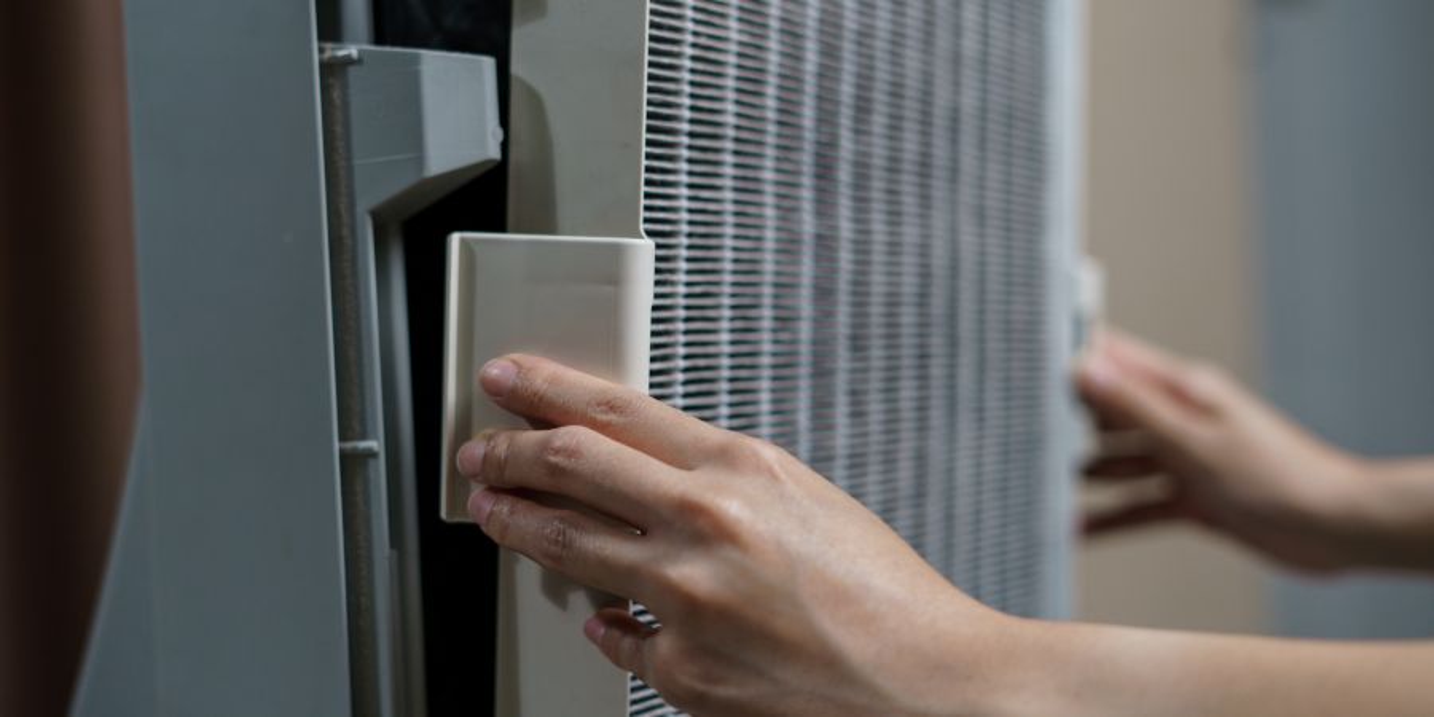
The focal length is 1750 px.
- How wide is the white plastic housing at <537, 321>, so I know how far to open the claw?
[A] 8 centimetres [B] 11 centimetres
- A
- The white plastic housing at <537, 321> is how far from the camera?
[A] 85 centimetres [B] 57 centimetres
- B
